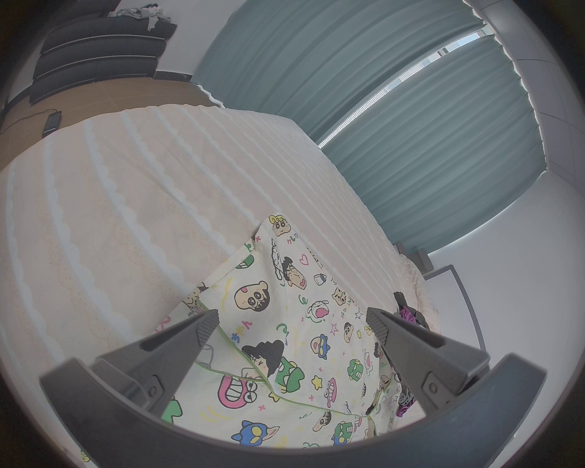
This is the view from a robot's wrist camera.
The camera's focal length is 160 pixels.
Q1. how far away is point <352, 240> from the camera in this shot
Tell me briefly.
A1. The camera is 53.5 cm from point <352, 240>.

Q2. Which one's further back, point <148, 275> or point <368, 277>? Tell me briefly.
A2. My answer is point <368, 277>.

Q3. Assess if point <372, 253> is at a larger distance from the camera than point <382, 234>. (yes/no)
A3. no

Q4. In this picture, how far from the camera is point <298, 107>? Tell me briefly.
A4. Around 114.3 cm.

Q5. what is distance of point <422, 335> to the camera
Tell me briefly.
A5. Point <422, 335> sits about 4.7 cm away.

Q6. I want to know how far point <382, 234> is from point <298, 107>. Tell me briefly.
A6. About 126.0 cm.

